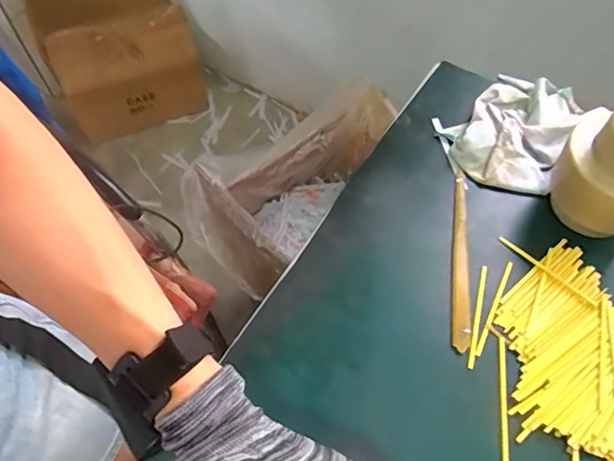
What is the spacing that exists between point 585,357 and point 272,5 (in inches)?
52.18

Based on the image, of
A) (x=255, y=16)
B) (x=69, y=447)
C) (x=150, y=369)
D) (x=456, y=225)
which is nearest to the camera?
(x=150, y=369)

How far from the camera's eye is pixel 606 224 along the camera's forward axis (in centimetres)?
48.3

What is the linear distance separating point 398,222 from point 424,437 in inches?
8.46

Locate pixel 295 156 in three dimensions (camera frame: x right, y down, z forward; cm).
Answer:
(-2.3, -15.0, 100.4)

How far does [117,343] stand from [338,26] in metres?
1.332

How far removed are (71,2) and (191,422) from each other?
1417 millimetres

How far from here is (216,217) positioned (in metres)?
0.897

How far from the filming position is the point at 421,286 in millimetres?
488

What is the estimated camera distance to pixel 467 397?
1.426 feet

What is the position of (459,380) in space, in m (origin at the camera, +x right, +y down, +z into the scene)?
(0.136, 0.134, 0.442)

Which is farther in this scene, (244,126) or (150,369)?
(244,126)

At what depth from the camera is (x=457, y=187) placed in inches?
21.84

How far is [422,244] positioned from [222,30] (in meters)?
1.300

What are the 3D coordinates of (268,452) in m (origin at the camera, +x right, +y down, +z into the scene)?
(-0.020, 0.116, 0.257)

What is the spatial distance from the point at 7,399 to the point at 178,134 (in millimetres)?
1180

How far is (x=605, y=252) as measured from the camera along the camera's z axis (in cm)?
51.3

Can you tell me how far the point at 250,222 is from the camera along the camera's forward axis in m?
0.873

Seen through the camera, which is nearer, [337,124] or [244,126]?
[337,124]

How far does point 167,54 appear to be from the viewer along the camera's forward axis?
1372 millimetres

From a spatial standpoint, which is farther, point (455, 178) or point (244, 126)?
point (244, 126)

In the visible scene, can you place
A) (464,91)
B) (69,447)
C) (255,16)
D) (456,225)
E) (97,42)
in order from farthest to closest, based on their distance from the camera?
1. (255,16)
2. (97,42)
3. (464,91)
4. (456,225)
5. (69,447)

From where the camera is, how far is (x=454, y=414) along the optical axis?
0.430 metres
